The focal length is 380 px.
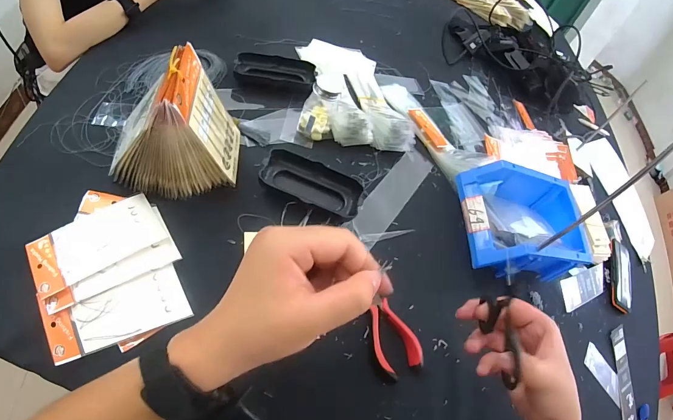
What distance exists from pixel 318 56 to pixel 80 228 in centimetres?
40.6

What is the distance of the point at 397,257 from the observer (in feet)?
1.358

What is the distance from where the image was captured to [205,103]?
1.051 feet

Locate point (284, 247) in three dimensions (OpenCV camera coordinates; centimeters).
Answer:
(-3.0, 2.2, 21.7)

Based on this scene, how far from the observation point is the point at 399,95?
0.543 meters

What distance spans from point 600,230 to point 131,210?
688 millimetres

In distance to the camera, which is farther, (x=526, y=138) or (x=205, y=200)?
(x=526, y=138)

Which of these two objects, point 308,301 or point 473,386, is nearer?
point 308,301

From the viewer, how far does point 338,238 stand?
22.8 centimetres

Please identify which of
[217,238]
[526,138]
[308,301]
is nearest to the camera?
[308,301]

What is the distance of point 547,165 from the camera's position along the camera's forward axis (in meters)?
0.583

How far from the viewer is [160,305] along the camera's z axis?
0.303 metres

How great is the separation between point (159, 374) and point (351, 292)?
0.130 meters

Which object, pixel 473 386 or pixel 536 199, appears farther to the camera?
pixel 536 199

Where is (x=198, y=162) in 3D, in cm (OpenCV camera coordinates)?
(-12.8, -4.7, 33.6)

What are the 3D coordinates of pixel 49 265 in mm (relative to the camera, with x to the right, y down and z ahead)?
(-263, 47, 270)

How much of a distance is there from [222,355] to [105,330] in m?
0.150

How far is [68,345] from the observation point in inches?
9.88

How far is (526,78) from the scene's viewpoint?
2.220 ft

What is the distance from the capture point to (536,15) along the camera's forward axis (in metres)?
1.038

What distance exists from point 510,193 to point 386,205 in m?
0.197

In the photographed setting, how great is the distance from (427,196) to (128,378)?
0.391 m

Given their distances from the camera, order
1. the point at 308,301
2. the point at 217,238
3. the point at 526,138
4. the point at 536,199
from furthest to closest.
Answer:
the point at 526,138 > the point at 536,199 > the point at 217,238 > the point at 308,301
